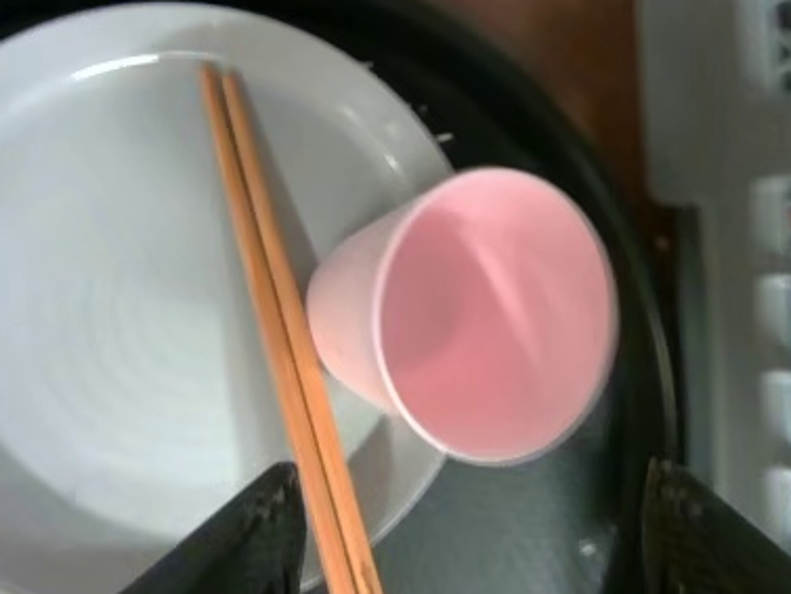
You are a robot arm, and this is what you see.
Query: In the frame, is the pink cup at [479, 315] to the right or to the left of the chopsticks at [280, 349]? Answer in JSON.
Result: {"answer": "right"}
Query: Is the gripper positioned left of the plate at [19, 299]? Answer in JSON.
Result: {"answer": false}
